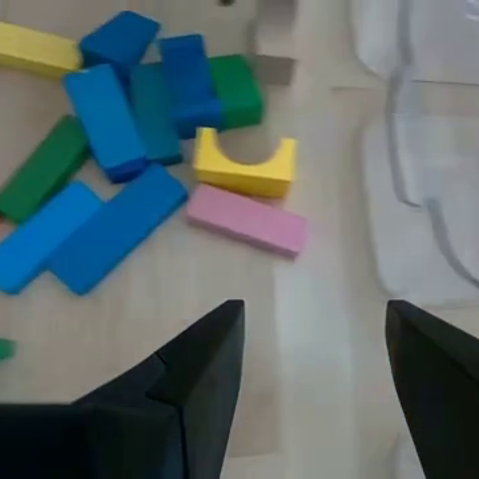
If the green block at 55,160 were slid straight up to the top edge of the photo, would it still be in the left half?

yes

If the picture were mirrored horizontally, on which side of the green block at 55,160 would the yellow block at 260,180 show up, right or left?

left

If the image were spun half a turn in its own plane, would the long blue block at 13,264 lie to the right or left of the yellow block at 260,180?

right

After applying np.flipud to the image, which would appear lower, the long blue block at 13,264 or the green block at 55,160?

the green block

